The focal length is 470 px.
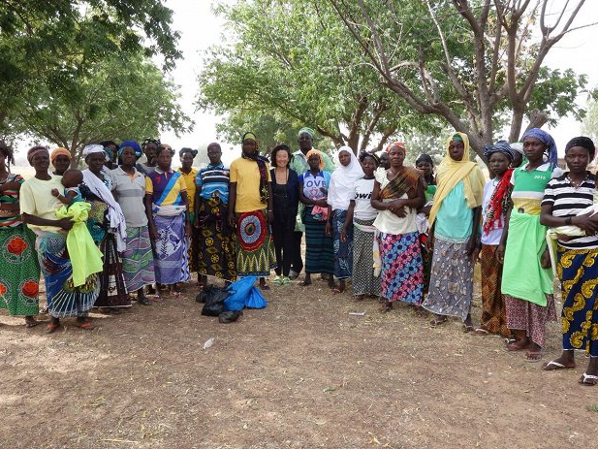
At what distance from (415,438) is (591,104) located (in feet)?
178

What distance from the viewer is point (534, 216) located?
3992 millimetres

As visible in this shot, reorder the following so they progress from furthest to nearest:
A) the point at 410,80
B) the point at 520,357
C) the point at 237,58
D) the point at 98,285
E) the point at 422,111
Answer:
1. the point at 237,58
2. the point at 410,80
3. the point at 422,111
4. the point at 98,285
5. the point at 520,357

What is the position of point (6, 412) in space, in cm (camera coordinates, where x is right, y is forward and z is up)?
(-192, 313, -124)

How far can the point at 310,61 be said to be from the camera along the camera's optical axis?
1061 centimetres

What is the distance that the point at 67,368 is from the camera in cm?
382

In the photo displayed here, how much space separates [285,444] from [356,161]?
13.2 feet

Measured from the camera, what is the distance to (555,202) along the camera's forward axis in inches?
146

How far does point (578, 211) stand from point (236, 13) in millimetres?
13318

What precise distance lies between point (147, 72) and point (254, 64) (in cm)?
695

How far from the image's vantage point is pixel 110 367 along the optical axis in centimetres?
385

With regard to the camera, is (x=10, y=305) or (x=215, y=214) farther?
(x=215, y=214)

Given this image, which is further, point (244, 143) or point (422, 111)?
point (422, 111)

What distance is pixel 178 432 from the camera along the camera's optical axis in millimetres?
2866

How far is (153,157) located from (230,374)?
3.47 m

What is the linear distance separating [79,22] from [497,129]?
16298 mm

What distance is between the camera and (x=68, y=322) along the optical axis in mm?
4913

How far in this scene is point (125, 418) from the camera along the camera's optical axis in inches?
119

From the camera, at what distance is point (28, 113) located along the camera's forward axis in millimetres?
10882

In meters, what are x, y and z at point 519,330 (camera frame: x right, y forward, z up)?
(2.01, 4.32, -0.96)

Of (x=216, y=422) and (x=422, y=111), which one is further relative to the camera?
(x=422, y=111)

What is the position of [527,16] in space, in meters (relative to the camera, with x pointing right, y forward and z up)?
(3.35, 6.94, 3.06)

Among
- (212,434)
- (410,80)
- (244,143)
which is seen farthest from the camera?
(410,80)
